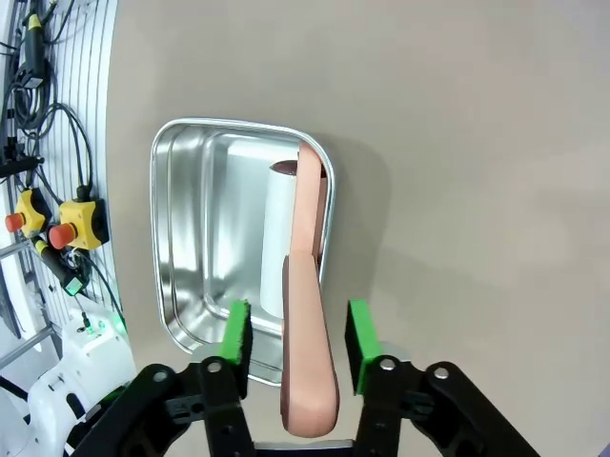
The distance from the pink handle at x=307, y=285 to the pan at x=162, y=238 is 13.8 cm.
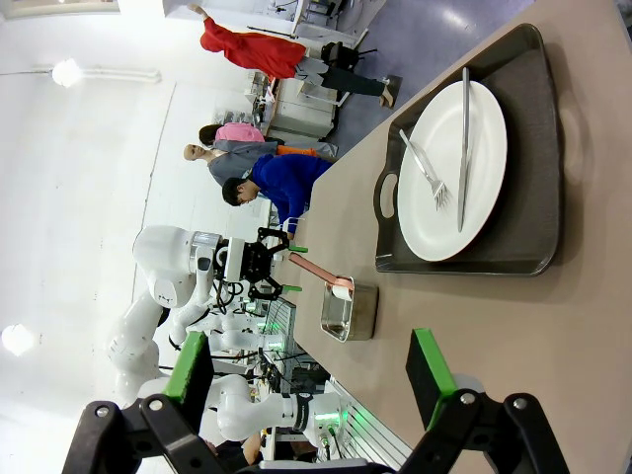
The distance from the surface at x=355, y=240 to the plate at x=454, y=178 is 40.1 cm.
